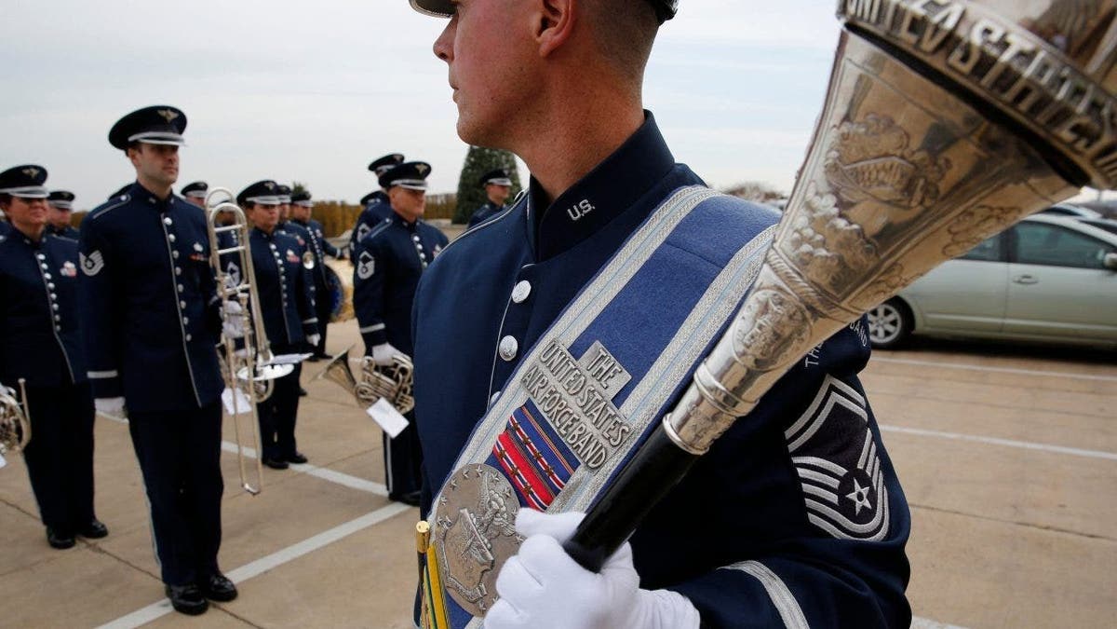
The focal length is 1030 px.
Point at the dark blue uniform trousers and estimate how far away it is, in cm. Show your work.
Position in the image: (182, 487)
Opposite edges: (175, 411), (191, 581)
Size in pixels = sqrt((191 - 175)^2 + (581 - 411)^2) = 171 px
Real size ≈ 62.9 cm
Distance = focal length * real size / size in pixels = 1030 * 62.9 / 171 = 378.9 cm
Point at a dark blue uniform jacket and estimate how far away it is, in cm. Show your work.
Position in the image: (150, 302)
Opposite edges: (134, 184), (163, 410)
Size in pixels = sqrt((163 - 134)^2 + (410 - 184)^2) = 228 px
Real size ≈ 83.4 cm
Distance = focal length * real size / size in pixels = 1030 * 83.4 / 228 = 376.8 cm
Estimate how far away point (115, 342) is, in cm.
372.6
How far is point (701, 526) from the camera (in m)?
1.757
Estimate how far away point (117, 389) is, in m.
3.717
